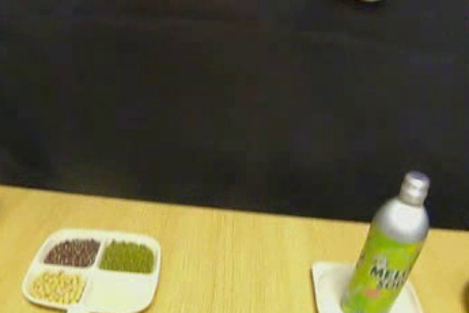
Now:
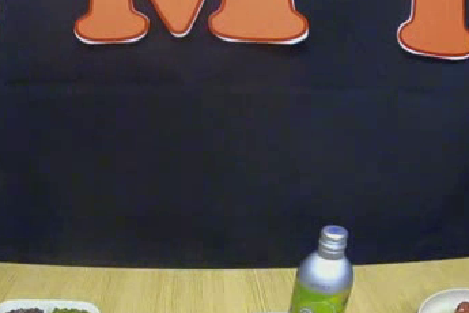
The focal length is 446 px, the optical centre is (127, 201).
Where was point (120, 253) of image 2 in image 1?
[175, 196]
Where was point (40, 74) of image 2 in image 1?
[111, 6]
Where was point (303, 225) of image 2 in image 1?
[366, 180]
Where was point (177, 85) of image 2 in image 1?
[254, 27]
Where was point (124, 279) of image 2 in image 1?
[185, 217]
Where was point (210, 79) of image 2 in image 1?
[286, 26]
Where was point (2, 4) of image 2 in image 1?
out of view
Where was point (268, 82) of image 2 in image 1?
[345, 34]
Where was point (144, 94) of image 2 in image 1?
[220, 34]
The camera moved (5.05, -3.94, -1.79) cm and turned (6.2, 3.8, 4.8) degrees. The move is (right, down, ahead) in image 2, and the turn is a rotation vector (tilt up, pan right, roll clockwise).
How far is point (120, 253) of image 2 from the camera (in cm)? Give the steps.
In image 1: (175, 196)
Lens distortion: too large to triangulate
Depth by eye: about 83.0 cm
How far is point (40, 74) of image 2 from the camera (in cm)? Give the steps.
In image 1: (111, 6)
Lens distortion: too large to triangulate
Depth by eye: about 69.6 cm
